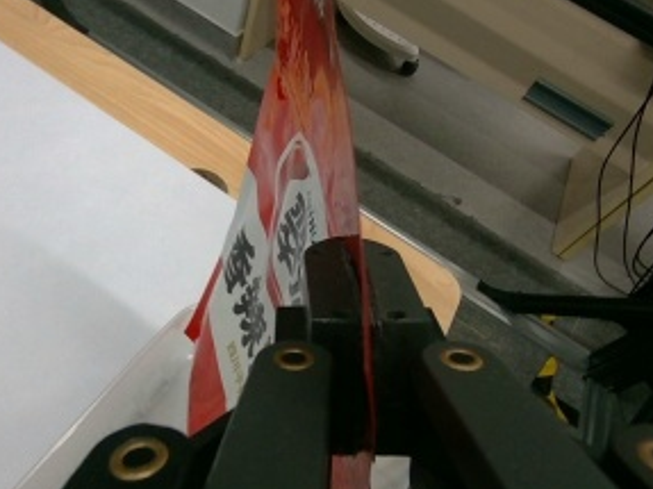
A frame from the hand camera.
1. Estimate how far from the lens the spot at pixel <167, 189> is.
39.4 centimetres
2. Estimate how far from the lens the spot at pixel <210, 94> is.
144.6 centimetres
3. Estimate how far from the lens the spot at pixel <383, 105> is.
165.5 centimetres
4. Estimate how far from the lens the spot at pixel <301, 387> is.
6.6 centimetres
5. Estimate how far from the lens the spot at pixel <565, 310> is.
120.5 centimetres
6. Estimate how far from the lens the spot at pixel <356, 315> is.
8.2 centimetres
